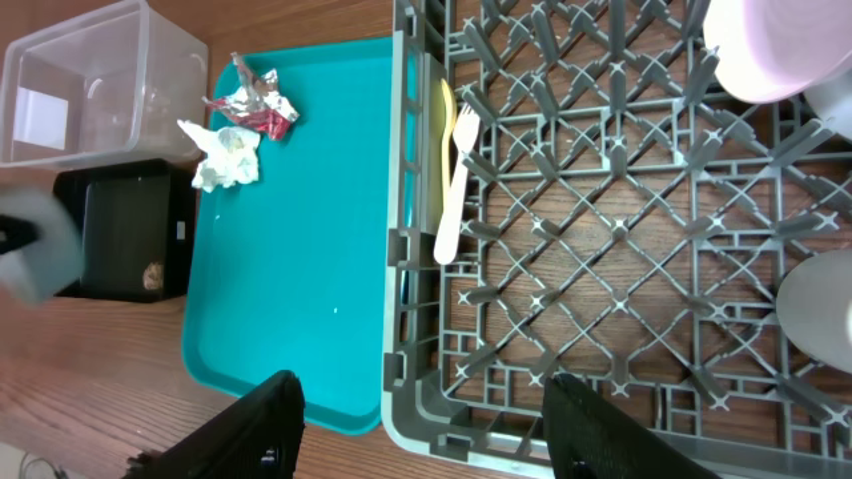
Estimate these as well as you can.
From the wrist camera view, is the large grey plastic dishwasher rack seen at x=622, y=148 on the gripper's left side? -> no
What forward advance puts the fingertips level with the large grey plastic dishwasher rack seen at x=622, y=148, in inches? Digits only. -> 8.4
